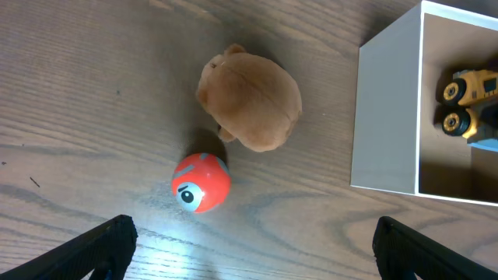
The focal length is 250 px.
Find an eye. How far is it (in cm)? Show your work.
Pixel: (189, 194)
Edge pixels: (178, 191), (200, 201)
Apparent size = √((200 − 178)² + (201 − 191)²) = 24 px
Physical size ≈ 2.3 cm
Distance = focal length × physical size ÷ apparent size = 250 × 2.3 ÷ 24 = 24.0 cm
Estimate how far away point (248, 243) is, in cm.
28.9
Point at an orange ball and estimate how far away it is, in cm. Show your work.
Pixel: (201, 176)
Edge pixels: (174, 195), (227, 168)
Apparent size = √((227 − 174)² + (195 − 168)²) = 59 px
Physical size ≈ 5.6 cm
Distance = focal length × physical size ÷ apparent size = 250 × 5.6 ÷ 59 = 23.7 cm
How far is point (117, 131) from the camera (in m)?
0.276
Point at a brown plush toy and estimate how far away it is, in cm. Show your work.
Pixel: (247, 92)
Edge pixels: (201, 77), (294, 124)
Apparent size = √((294 − 201)² + (124 − 77)²) = 104 px
Physical size ≈ 10.2 cm
Distance = focal length × physical size ÷ apparent size = 250 × 10.2 ÷ 104 = 24.5 cm
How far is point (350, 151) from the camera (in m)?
0.324
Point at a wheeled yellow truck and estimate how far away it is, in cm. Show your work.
Pixel: (471, 89)
Edge pixels: (469, 71), (469, 137)
Apparent size = 137 − 71 = 66 px
Physical size ≈ 8.1 cm
Distance = focal length × physical size ÷ apparent size = 250 × 8.1 ÷ 66 = 30.7 cm
